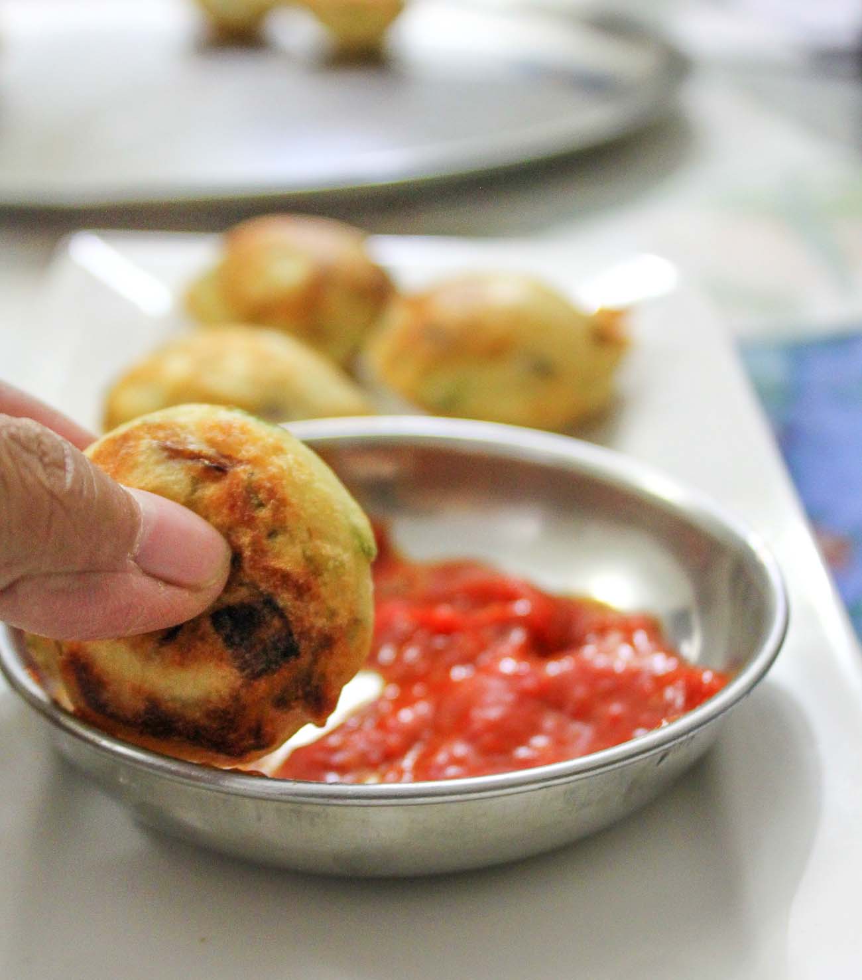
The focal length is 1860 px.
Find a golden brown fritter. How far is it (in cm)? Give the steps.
Position in the image: (258, 605)
Edges: (205, 760), (264, 422)
Apparent span = sqrt((264 - 205)^2 + (760 - 422)^2) = 343 px
Physical span ≈ 4.1 cm
Distance from the camera = focal length * physical span / apparent span = 1860 * 4.1 / 343 = 22.2 cm
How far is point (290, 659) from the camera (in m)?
0.220
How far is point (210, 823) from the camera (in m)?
0.222
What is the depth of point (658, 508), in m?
0.290
